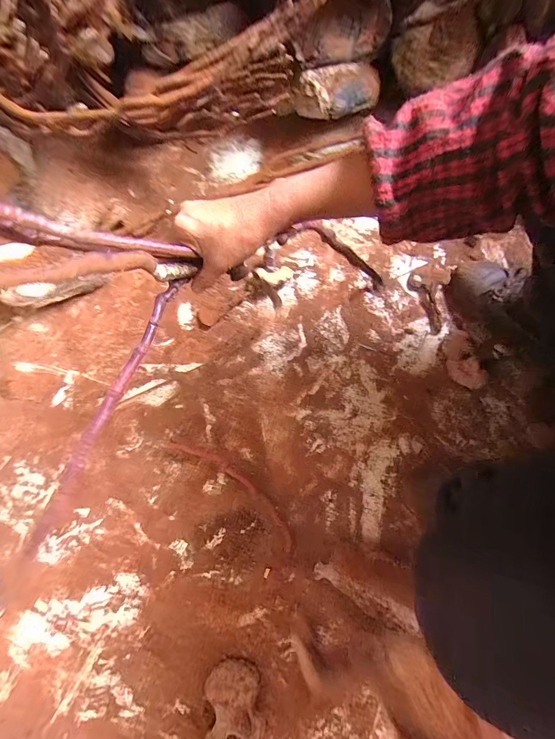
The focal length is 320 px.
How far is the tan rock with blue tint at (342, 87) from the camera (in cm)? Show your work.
Opposite edges: (292, 99), (380, 84)
Real size ≈ 15.7 cm
Size in pixels = √((380 - 292)² + (99 - 84)²) = 89 px
Depth = focal length × real size / size in pixels = 320 × 15.7 / 89 = 56.4 cm
